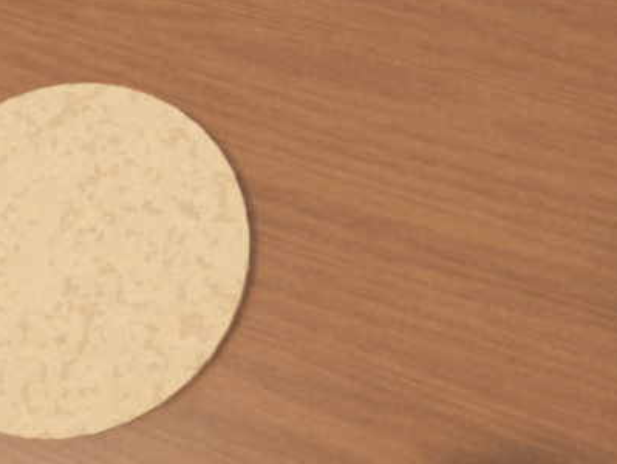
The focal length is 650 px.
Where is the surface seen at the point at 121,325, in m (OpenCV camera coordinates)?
(-0.050, 0.025, 0.171)

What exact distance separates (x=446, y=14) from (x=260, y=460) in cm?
14.1

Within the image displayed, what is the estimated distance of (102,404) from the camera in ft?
0.54

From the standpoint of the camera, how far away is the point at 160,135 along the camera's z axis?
7.48 inches

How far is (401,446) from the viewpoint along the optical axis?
0.17 m

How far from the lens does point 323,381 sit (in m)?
0.17

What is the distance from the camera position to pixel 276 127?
195 mm

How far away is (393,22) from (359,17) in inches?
0.41

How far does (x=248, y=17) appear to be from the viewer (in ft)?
0.68

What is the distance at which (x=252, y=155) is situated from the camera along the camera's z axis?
0.631 ft

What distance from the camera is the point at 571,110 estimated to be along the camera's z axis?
0.644 ft

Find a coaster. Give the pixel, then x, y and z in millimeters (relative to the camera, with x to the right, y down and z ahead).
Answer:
(68, 262), at (-67, 8, 177)

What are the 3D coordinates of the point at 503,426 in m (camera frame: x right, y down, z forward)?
(0.049, 0.049, 0.167)
